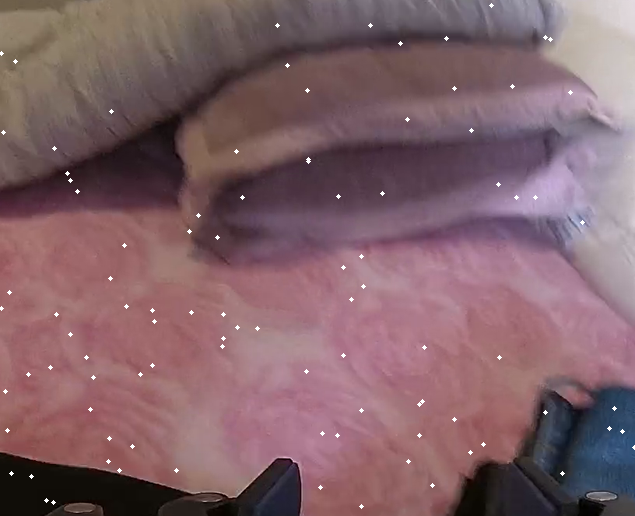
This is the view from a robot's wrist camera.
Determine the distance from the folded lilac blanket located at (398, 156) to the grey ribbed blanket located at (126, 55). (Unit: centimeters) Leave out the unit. 28.0
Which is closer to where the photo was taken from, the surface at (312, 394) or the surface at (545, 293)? surface at (312, 394)
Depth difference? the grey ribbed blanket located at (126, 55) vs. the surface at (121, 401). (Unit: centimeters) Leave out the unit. 13.7
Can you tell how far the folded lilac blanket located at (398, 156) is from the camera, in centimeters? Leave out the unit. 53.1
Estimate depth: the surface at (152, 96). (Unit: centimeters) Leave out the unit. 52.7
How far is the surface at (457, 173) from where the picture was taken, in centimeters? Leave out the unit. 54.8
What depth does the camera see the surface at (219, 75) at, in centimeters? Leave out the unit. 52.5
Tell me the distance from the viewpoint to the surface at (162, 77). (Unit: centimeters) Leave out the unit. 51.6
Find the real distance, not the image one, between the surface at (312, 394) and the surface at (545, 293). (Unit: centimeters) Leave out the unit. 30.2
